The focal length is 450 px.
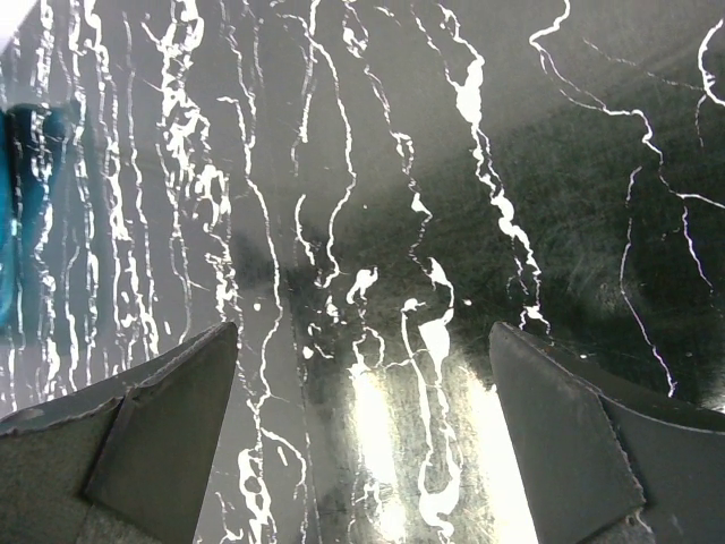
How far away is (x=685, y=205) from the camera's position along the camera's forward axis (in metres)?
0.148

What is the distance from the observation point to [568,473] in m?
0.094

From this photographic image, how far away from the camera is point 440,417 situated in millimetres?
199

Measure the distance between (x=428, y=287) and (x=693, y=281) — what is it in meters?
0.099

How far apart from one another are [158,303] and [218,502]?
0.494 ft

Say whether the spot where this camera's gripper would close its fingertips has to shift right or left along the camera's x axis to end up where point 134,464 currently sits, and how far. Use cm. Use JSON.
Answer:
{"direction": "left", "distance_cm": 4.3}

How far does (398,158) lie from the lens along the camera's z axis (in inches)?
8.46

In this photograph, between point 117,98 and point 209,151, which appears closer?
point 209,151

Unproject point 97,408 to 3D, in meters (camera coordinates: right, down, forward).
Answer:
(-0.049, 0.024, 0.079)

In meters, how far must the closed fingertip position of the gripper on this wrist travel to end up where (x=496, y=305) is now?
0.067

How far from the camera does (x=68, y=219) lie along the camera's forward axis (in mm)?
439

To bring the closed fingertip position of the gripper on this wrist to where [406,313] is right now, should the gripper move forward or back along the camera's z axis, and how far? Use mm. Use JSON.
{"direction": "forward", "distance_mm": 61}

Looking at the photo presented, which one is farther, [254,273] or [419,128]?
[254,273]

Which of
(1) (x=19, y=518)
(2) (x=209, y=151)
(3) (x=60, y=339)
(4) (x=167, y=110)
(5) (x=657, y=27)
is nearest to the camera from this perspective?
(1) (x=19, y=518)

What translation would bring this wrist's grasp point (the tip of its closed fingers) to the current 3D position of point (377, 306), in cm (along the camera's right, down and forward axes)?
(0.7, -0.5, 7.0)

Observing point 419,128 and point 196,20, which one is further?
point 196,20

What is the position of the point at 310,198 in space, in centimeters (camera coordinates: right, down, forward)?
(-3.1, -4.4, 24.8)

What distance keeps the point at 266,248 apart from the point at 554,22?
7.26 inches

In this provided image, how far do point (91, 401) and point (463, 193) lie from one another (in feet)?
0.518

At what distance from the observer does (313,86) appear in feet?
0.816

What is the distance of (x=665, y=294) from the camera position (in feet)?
0.494

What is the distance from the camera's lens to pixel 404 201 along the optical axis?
21.2cm

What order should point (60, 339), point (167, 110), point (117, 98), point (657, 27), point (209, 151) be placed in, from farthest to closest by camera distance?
1. point (60, 339)
2. point (117, 98)
3. point (167, 110)
4. point (209, 151)
5. point (657, 27)

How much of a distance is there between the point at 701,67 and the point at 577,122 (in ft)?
0.130

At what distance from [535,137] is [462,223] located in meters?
0.045

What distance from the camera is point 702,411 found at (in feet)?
0.246

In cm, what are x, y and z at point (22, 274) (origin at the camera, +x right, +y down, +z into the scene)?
(-40.3, -0.3, 51.2)
